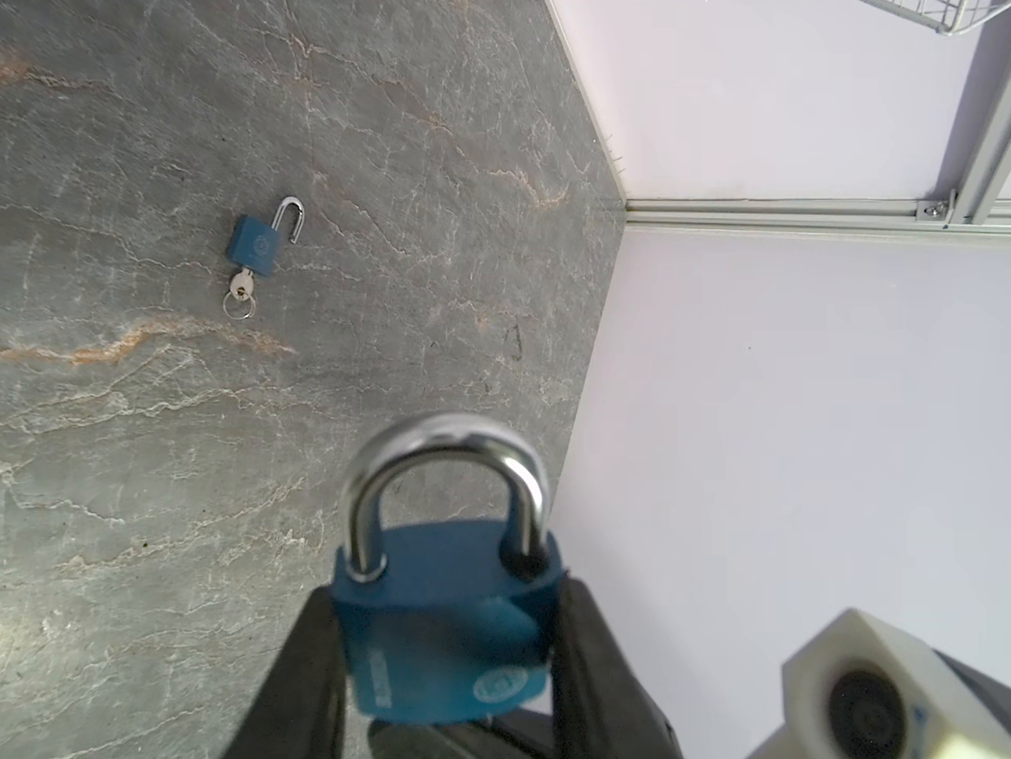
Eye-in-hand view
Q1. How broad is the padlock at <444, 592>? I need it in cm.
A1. 3.6

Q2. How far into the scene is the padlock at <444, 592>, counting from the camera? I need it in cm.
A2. 8.5

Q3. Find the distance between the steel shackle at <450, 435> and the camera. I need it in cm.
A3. 7.6

